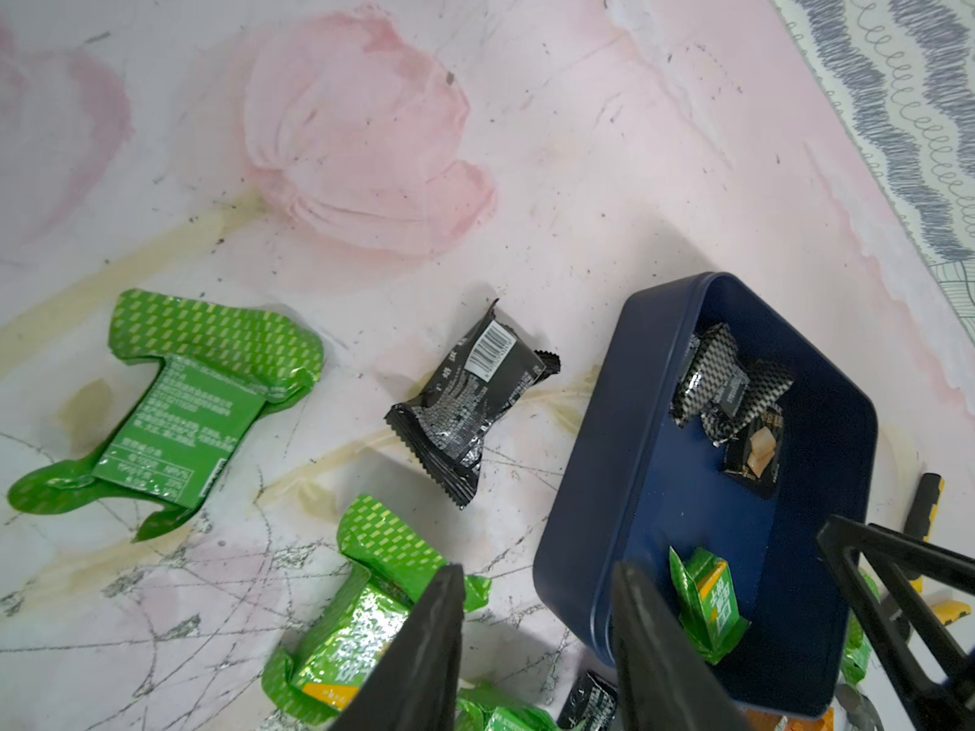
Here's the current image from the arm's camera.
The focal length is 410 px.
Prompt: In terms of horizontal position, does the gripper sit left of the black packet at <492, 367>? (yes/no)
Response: no

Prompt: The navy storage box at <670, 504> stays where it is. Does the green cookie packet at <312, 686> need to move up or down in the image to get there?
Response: up

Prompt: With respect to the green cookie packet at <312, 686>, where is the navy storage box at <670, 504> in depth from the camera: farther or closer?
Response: farther

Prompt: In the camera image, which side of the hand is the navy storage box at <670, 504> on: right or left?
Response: right

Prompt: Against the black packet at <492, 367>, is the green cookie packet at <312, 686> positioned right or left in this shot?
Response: left

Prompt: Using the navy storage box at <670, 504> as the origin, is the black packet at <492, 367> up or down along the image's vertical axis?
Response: up

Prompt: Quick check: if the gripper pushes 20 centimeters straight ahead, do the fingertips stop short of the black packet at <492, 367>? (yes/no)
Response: no

